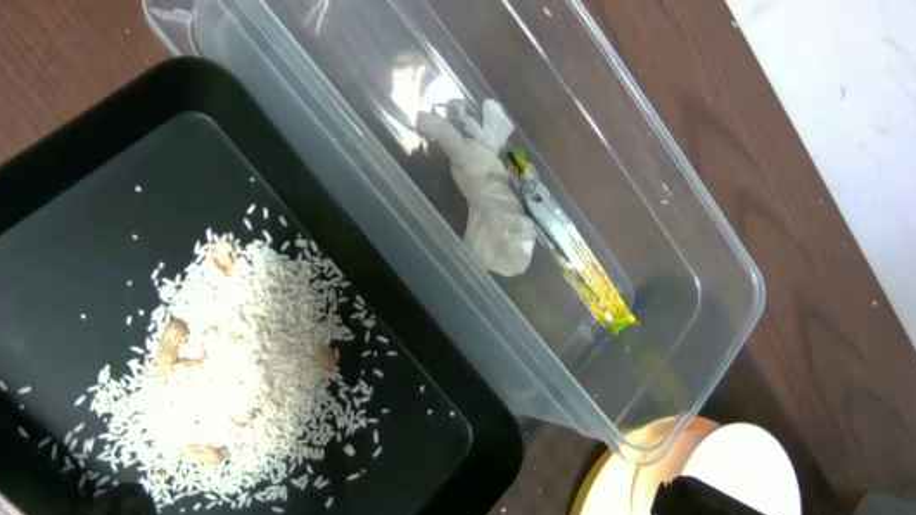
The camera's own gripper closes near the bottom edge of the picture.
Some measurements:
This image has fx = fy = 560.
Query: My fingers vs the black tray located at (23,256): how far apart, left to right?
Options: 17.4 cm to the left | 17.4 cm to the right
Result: 17.4 cm to the left
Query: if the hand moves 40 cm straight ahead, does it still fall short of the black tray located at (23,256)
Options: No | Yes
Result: No
